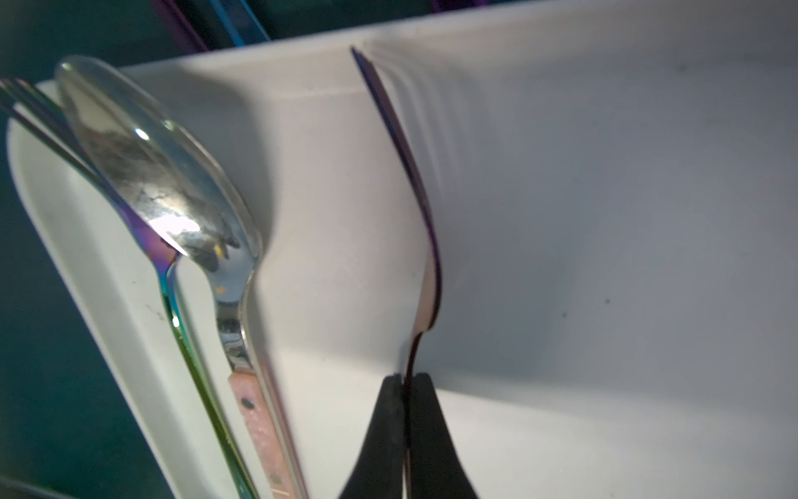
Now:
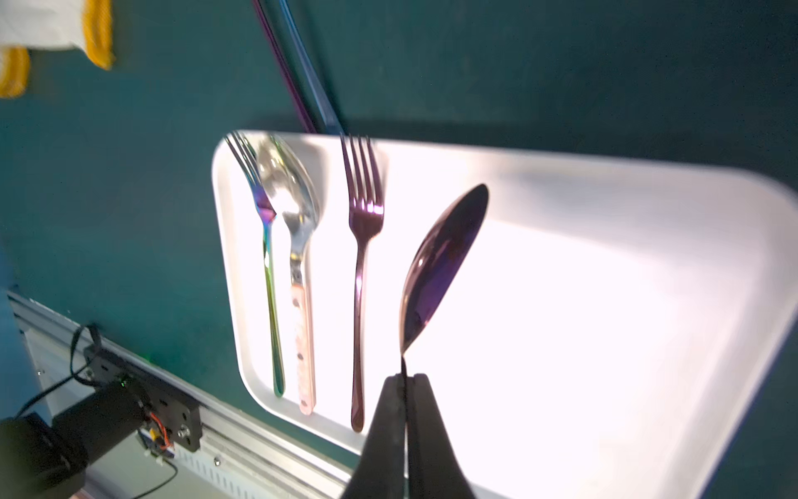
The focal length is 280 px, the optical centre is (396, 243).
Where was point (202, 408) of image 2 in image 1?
out of view
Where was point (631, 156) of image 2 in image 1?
out of view
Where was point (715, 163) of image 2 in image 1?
out of view
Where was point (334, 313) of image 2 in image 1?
[324, 403]
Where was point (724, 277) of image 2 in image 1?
out of view
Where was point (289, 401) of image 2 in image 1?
out of view
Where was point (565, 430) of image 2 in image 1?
out of view
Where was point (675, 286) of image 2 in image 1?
out of view
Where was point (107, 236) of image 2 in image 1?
out of view
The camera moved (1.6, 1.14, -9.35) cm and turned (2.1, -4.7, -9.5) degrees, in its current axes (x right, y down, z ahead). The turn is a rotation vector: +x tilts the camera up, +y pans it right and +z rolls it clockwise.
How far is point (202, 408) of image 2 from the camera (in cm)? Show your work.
Same point in image 1: out of view, so can't triangulate
Estimated depth: about 30.5 cm
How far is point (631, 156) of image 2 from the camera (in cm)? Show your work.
Same point in image 1: out of view, so can't triangulate
Estimated depth: about 12.8 cm
